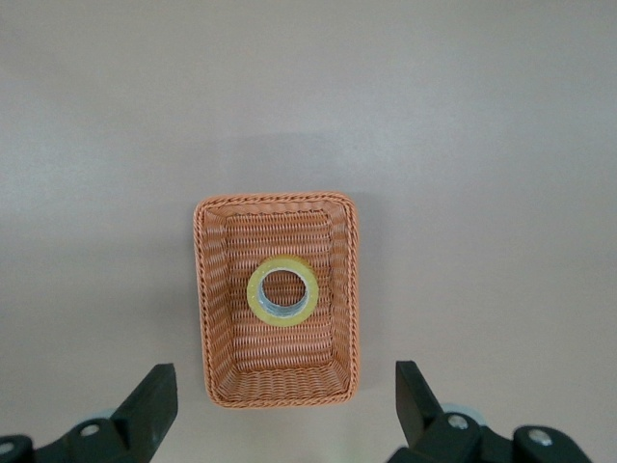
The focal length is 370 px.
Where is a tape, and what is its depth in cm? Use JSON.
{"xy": [277, 315], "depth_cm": 59.3}
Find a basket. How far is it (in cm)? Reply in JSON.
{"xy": [260, 366], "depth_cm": 64.6}
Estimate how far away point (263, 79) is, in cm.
57.9
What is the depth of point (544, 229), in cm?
61.7
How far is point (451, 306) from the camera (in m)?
0.63
